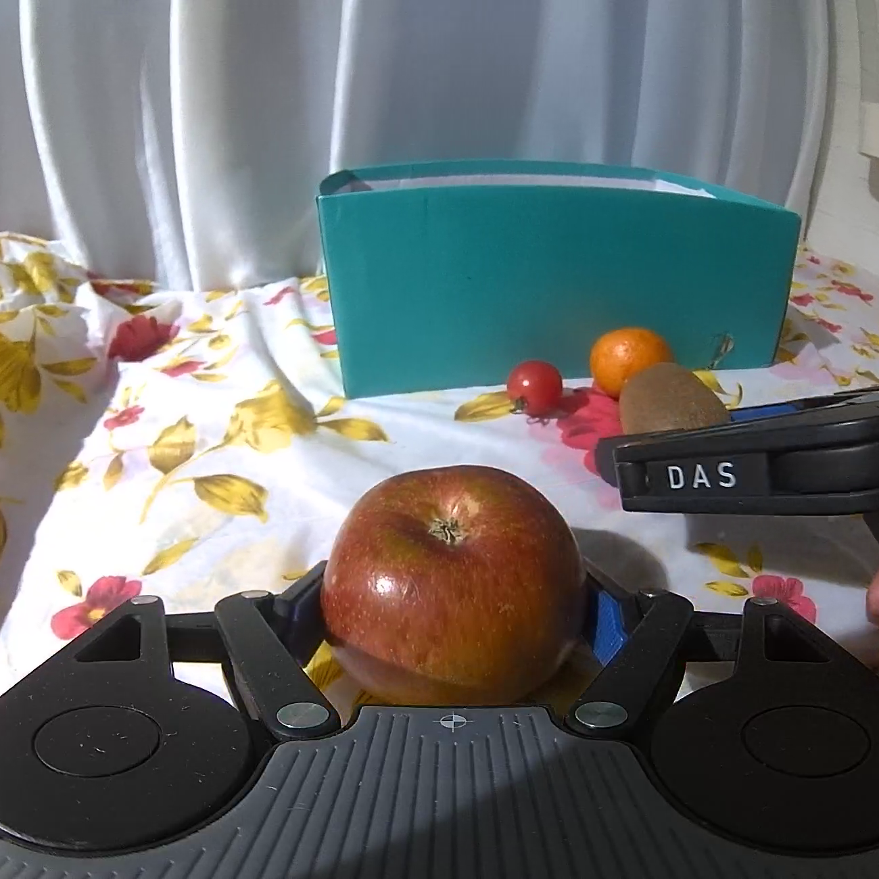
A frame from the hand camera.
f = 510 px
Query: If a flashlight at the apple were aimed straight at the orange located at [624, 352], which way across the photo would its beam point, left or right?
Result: right
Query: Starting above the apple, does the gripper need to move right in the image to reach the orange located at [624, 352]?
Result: yes
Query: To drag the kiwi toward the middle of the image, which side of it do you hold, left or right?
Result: left
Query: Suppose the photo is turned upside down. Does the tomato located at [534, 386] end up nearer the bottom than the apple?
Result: yes
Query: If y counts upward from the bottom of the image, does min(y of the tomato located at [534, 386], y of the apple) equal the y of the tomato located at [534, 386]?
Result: no
